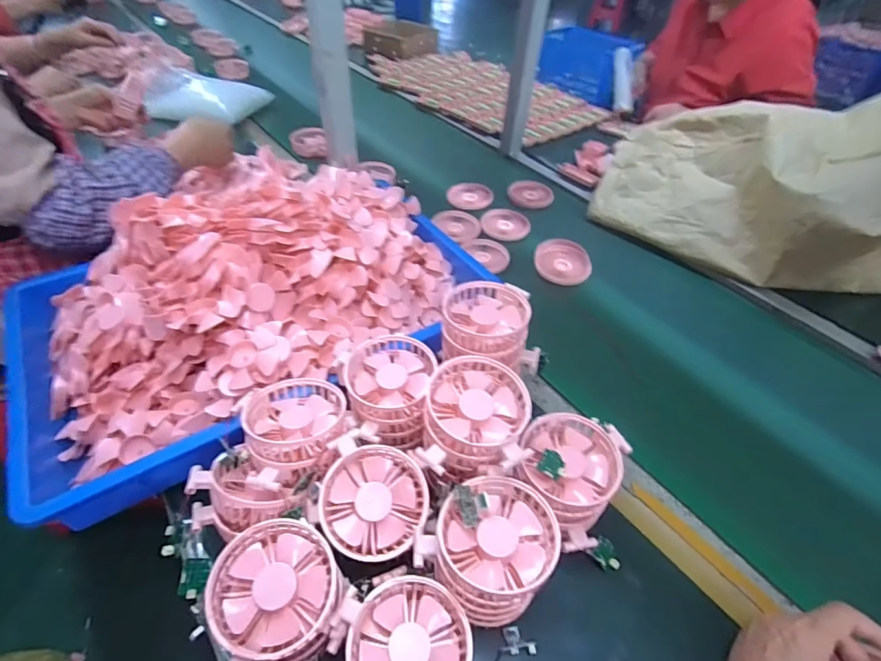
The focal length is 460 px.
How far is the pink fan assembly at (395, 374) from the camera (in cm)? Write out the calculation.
Endpoints: (341, 369), (436, 369)
Actual size ≈ 9.5 cm
Size in pixels = 436 - 341 = 95 px
Distance = focal length * actual size / size in pixels = 460 * 9.5 / 95 = 46.0 cm
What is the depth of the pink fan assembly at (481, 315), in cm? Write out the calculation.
Endpoints: (442, 316), (531, 316)
Actual size ≈ 9.5 cm
Size in pixels = 531 - 442 = 89 px
Distance = focal length * actual size / size in pixels = 460 * 9.5 / 89 = 49.1 cm
